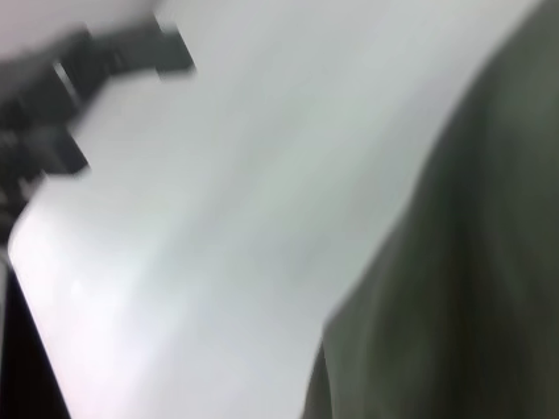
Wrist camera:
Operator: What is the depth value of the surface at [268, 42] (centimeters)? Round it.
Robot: 59 centimeters
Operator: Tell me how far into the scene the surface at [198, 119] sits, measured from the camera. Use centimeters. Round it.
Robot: 63 centimeters
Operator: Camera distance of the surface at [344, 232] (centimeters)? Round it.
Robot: 45 centimeters
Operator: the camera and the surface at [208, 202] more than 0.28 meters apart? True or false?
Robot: true
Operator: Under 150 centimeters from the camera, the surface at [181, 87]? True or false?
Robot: true
